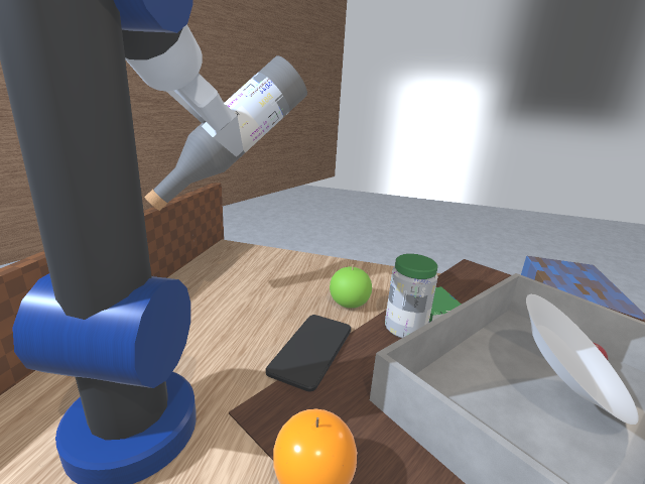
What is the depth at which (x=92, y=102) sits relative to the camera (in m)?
0.256

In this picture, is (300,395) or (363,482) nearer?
(363,482)

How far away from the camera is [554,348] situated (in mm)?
479

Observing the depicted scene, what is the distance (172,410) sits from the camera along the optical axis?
39.4cm

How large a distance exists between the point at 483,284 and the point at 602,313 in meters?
0.231

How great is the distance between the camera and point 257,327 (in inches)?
23.56

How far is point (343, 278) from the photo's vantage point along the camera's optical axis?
2.092 feet

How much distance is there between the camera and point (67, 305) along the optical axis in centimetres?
30.2

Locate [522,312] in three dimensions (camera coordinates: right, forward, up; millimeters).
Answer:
(367, 663, -129)

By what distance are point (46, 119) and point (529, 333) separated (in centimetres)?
69.8

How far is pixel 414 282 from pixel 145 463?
1.295 feet

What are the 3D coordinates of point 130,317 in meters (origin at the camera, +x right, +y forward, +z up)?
(-0.161, 0.302, -0.063)

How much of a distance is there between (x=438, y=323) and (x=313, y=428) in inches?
9.69

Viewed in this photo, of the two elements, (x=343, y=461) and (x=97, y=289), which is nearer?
(x=97, y=289)

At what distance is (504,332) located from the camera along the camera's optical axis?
2.017ft

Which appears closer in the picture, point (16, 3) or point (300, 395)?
point (16, 3)

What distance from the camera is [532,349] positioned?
1.889 ft
